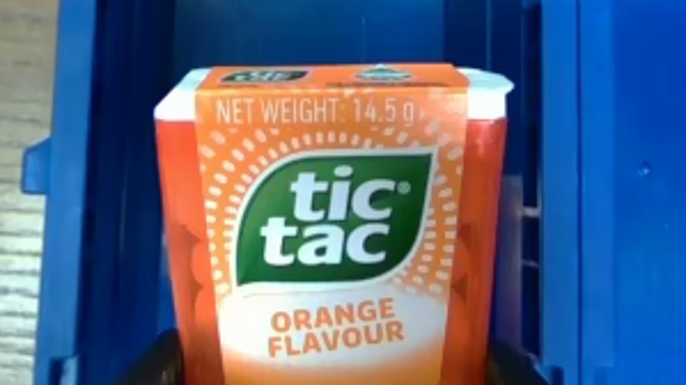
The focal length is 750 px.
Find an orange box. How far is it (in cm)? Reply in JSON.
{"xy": [331, 161], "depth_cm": 7.9}
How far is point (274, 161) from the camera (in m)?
0.08
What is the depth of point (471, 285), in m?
0.08
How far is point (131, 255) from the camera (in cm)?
17.4
